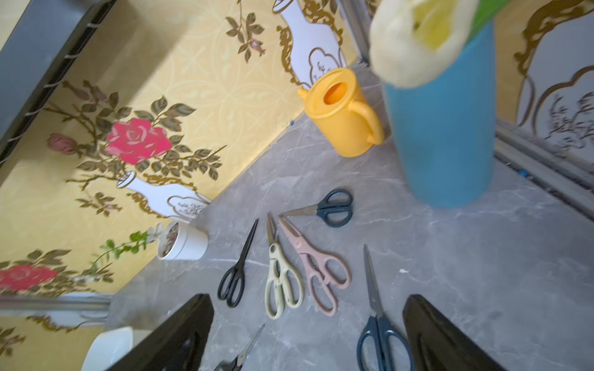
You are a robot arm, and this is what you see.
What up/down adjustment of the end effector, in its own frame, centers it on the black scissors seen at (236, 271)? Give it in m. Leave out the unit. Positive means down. 0.265
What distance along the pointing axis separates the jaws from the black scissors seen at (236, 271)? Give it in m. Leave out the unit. 0.261
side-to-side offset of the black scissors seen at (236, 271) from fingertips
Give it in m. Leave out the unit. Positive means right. -0.143
